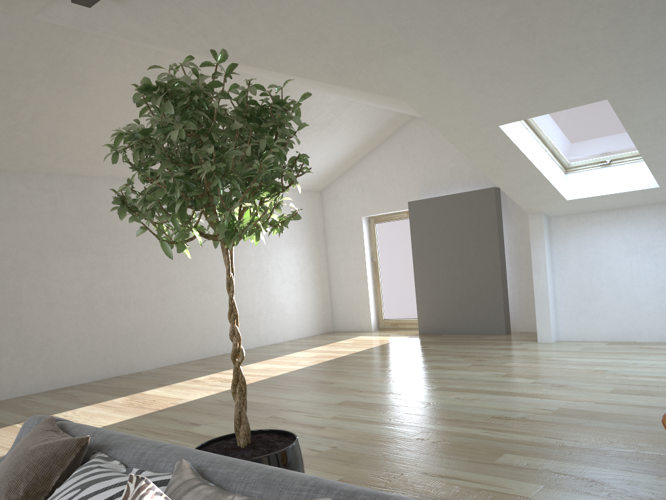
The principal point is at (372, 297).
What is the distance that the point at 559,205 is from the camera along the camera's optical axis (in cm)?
727

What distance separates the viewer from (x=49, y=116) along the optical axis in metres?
6.45

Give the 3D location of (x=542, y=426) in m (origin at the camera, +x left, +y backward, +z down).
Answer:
(-1.18, -4.01, 0.89)

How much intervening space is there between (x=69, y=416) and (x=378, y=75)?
443 centimetres

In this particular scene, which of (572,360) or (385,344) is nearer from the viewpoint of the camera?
(572,360)

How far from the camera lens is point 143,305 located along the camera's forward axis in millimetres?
8391

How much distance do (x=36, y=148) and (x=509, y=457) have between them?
6.53 meters

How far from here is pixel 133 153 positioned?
2034mm

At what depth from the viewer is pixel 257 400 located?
566 centimetres

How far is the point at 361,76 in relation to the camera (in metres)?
5.28

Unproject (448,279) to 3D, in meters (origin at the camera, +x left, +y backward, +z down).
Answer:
(-1.22, -9.35, -0.30)

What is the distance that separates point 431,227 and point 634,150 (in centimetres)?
360

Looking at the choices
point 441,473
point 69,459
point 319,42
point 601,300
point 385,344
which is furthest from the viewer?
point 385,344

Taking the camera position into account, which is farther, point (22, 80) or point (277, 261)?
point (277, 261)

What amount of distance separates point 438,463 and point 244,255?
23.3 feet

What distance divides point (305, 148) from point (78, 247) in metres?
3.75

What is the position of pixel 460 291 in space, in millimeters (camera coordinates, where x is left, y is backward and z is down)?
(-1404, -9229, -105)

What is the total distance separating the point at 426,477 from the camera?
128 inches

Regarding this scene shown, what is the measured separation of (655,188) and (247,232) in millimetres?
5824

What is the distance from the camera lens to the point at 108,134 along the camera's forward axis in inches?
282

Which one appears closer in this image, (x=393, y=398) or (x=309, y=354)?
(x=393, y=398)

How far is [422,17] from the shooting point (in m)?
4.44

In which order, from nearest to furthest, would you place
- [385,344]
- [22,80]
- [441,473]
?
1. [441,473]
2. [22,80]
3. [385,344]
